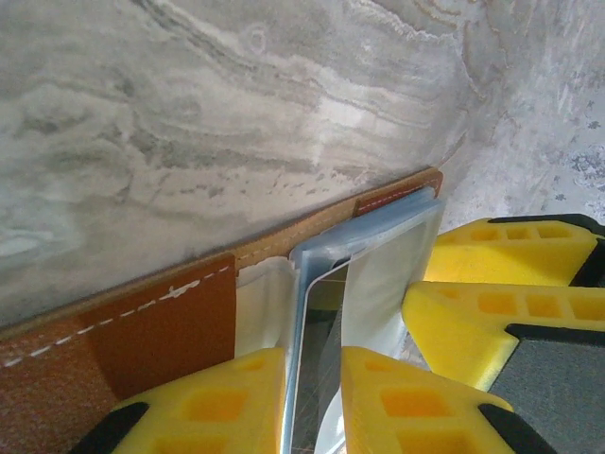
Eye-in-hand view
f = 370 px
[request] What's the camera's distance to the dark card at 318,340? [metres]
[reply] Somewhere near 0.099 metres.
[request] Check which of the spot at pixel 160,210 and the spot at pixel 363,320 is farther from the camera.
[reply] The more distant is the spot at pixel 363,320.
[request] Report the depth value at the spot at pixel 365,195. [metres]
[reply] Approximately 0.108 metres.
